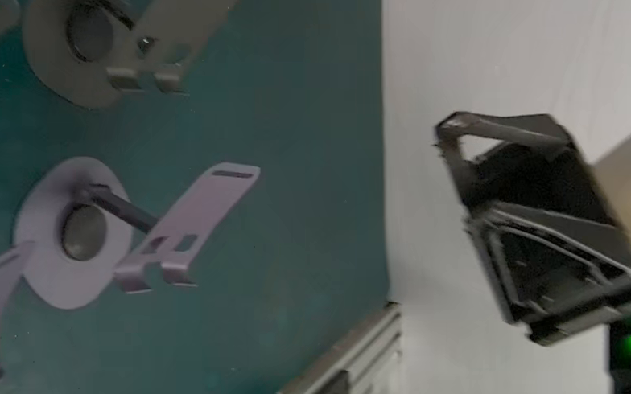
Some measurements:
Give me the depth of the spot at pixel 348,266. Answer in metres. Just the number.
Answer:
0.690
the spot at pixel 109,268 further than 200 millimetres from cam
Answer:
yes
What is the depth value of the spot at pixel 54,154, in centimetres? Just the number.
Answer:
31.4
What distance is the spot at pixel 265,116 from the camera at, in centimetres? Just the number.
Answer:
50.7
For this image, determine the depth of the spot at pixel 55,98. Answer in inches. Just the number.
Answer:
12.2
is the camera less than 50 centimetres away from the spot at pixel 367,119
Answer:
no
